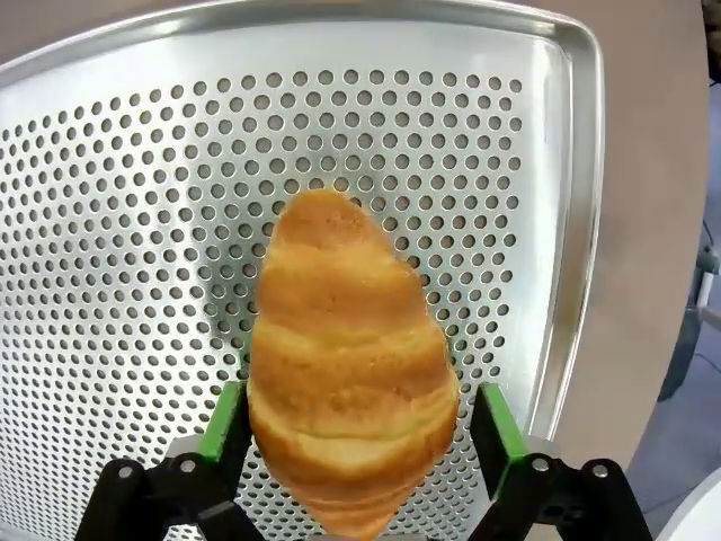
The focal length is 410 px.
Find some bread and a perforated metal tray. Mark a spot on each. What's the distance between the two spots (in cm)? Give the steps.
Bread: pixel (354, 386), depth ≈ 10.6 cm
Perforated metal tray: pixel (161, 135), depth ≈ 12.1 cm
Gap in the image plane ≈ 10.1 cm
Depth gap = 12.1 - 10.6 = 1.5 cm
Distance = √(gap in the image plane² + depth gap²) = √(10.1² + 1.5²) = 10.2 cm
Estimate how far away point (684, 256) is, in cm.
15.3
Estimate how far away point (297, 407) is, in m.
0.108
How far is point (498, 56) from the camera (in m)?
0.119
